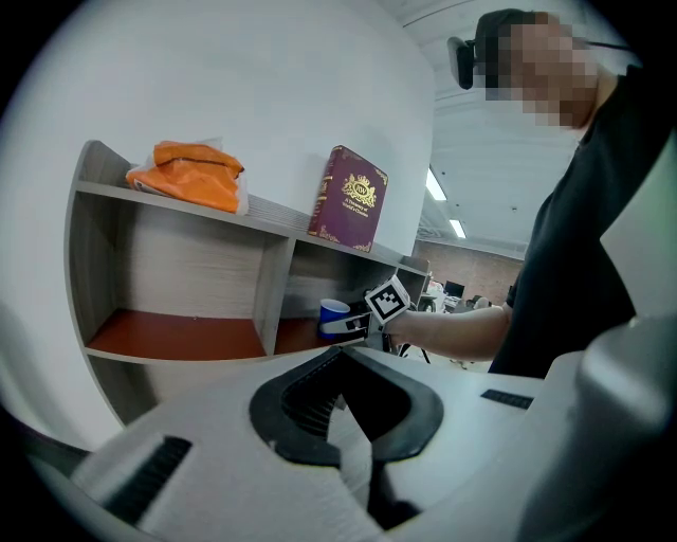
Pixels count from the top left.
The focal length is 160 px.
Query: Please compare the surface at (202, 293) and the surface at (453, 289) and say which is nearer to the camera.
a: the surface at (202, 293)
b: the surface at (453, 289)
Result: a
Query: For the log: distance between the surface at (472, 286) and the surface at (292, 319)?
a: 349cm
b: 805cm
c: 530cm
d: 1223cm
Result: c
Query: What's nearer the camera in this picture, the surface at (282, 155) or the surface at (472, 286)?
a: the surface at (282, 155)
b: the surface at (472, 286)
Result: a
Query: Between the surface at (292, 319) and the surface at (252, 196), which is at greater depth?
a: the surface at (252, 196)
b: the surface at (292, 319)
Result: b
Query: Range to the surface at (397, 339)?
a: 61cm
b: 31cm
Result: b
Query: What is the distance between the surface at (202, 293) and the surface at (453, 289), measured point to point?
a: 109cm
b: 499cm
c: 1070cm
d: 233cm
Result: b
